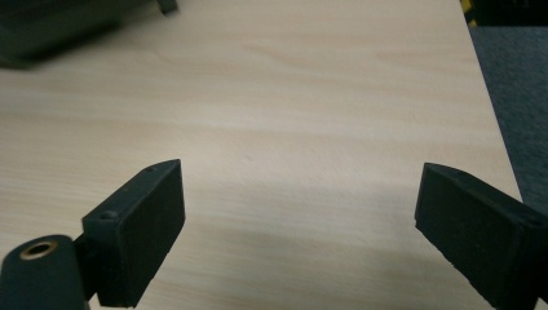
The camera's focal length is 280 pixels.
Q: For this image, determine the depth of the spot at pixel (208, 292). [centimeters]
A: Maybe 13.3 cm.
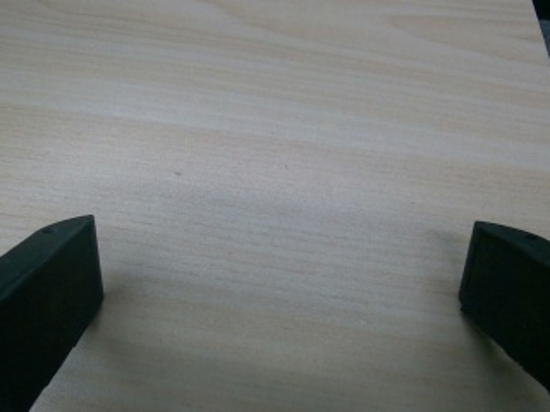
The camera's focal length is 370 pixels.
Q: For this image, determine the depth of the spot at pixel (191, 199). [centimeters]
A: Maybe 14.7 cm.
